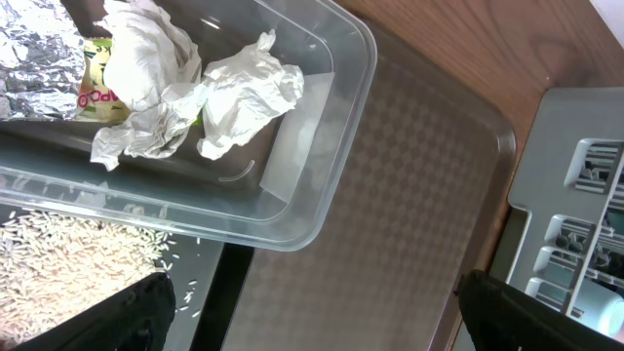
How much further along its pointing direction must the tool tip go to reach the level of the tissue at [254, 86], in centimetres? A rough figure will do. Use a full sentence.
In the pointing direction, the distance still to close between the jaws and the tissue at [254, 86] is 12 centimetres.
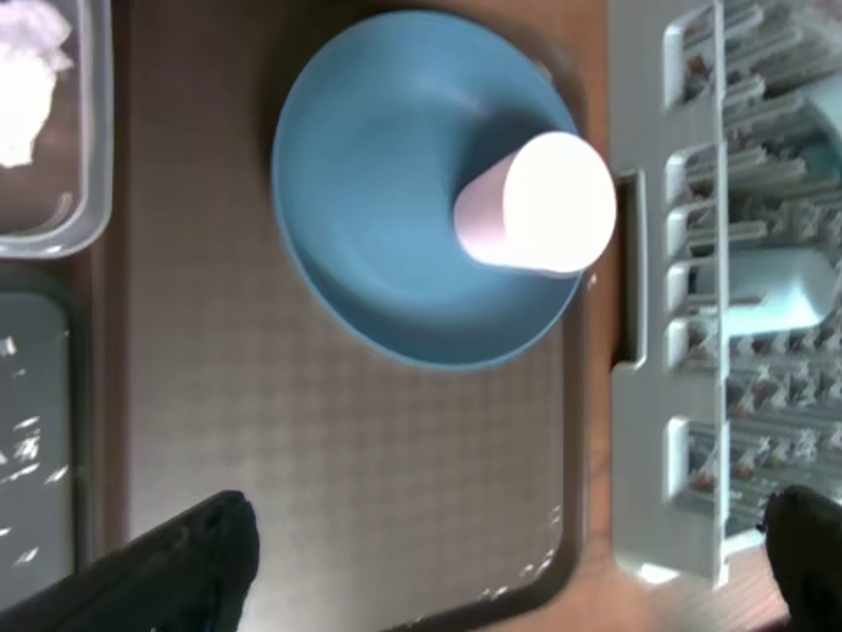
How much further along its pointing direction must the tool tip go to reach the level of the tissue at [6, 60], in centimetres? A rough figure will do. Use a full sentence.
In the pointing direction, the distance still to close between the jaws and the tissue at [6, 60] is 16 centimetres.
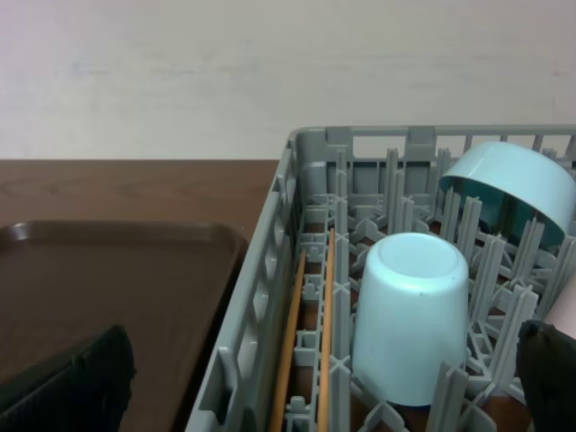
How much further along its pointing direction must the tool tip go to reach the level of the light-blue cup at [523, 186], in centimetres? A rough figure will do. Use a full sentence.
In the pointing direction, the distance still to close between the jaws and the light-blue cup at [523, 186] is 21 centimetres.
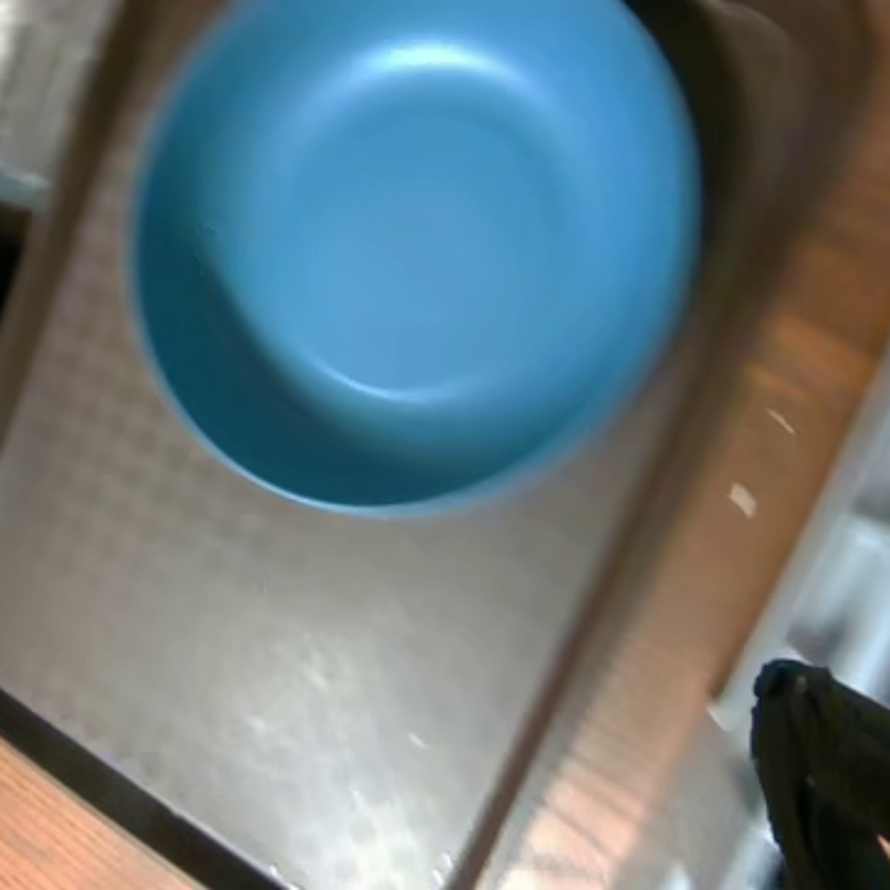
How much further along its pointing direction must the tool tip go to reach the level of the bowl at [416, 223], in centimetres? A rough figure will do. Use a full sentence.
In the pointing direction, the distance still to close between the jaws and the bowl at [416, 223] is 25 centimetres.
